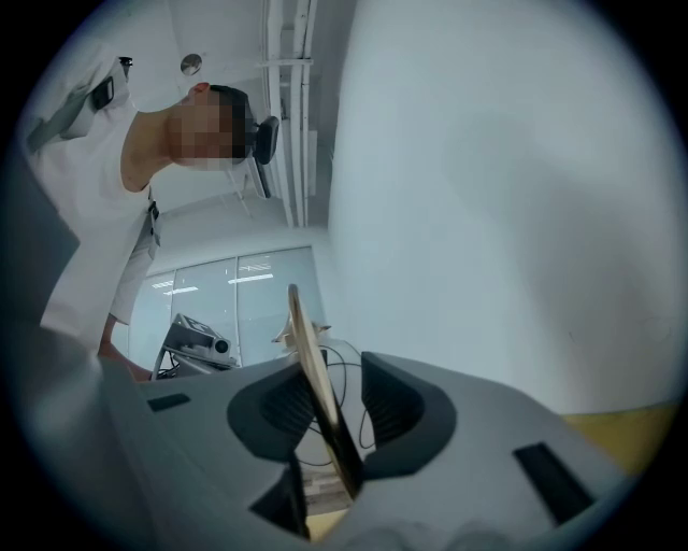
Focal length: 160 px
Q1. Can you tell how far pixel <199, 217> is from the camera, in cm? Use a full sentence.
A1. In camera coordinates, pixel <199, 217> has a depth of 225.9 centimetres.

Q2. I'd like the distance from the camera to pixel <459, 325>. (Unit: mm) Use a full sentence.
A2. Relative to the camera, pixel <459, 325> sits at a depth of 420 millimetres.

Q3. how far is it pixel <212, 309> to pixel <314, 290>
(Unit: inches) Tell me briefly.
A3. Straight-line distance, pixel <212, 309> to pixel <314, 290>: 57.9 inches.

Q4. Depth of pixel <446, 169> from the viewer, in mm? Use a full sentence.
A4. From the viewpoint of this photo, pixel <446, 169> is 366 millimetres away.

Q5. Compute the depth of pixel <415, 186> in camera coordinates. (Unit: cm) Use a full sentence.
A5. Pixel <415, 186> sits 51.2 centimetres from the camera.

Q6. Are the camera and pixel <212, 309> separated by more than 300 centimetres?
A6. no

